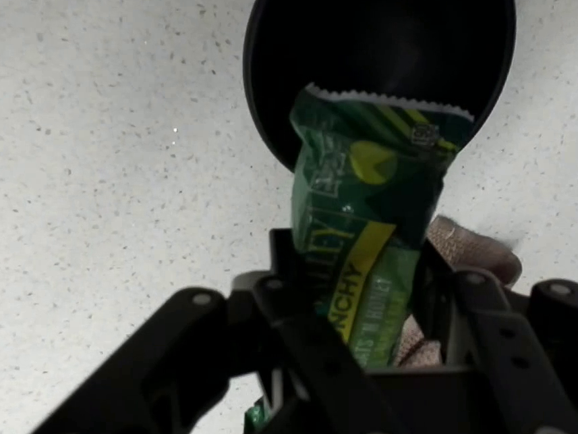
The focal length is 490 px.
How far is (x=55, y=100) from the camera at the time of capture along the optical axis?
0.24m

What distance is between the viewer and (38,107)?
23.8 cm

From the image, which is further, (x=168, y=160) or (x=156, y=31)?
(x=168, y=160)

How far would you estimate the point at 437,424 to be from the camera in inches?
3.38

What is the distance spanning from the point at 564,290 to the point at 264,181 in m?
0.19

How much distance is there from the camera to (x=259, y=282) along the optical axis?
0.13m

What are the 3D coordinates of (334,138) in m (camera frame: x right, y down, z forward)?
(0.013, -0.023, 0.141)

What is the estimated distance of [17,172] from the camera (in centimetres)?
24.9

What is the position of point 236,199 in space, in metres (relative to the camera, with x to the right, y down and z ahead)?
(-0.032, -0.011, 0.291)

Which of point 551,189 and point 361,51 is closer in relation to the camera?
point 361,51

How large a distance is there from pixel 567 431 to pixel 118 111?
23.4 centimetres

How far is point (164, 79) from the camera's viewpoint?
0.25m

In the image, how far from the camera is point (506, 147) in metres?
0.33

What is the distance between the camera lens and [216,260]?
0.31 meters

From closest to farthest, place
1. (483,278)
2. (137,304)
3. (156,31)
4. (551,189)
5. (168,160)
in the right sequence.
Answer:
(483,278)
(156,31)
(168,160)
(137,304)
(551,189)

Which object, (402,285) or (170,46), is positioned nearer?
(402,285)

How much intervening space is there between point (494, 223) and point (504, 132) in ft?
0.22

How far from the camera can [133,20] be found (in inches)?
9.16

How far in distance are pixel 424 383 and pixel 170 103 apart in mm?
204

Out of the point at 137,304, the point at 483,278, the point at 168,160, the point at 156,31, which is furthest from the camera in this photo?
the point at 137,304

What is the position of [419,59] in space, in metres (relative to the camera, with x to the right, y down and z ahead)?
(0.066, -0.080, 0.254)

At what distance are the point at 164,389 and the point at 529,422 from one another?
0.06 m
